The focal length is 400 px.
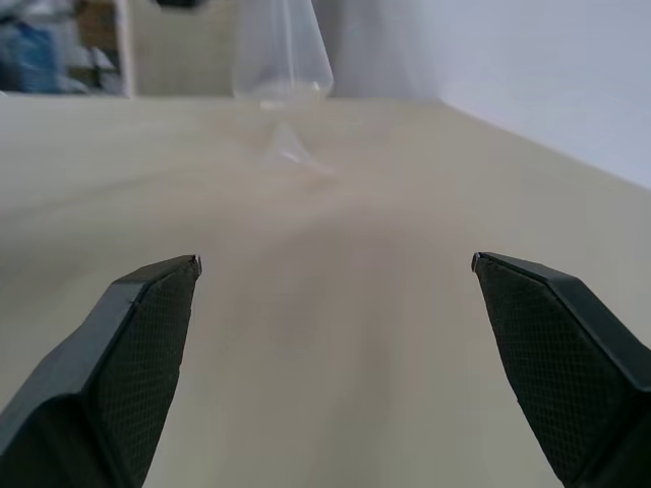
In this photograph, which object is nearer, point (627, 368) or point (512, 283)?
point (627, 368)

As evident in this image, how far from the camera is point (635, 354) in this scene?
60mm

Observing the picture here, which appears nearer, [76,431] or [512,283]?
[76,431]

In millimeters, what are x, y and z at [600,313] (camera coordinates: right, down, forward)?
(47, 12, 67)

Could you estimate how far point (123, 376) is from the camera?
6.3 cm

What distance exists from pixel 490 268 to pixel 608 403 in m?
0.04

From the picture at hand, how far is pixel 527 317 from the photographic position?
7.8 centimetres

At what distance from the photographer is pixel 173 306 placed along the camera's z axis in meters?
0.09

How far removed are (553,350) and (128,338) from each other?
0.236 ft

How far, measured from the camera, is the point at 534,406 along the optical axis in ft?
0.25

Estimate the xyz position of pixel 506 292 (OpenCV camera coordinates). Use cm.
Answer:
(4.1, 1.1, 8.8)

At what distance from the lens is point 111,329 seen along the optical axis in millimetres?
63

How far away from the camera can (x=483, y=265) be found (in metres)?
0.10

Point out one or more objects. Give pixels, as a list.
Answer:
- funnel (287, 154)

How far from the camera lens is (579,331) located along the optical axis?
0.211 feet

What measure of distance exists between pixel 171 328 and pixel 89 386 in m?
0.03
